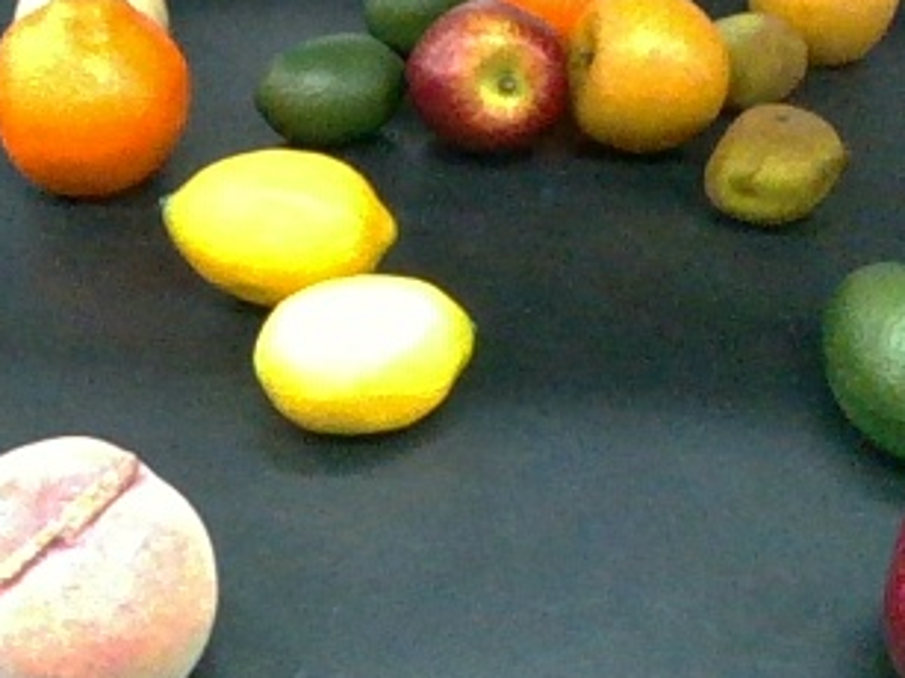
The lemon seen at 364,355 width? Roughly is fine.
~9 centimeters
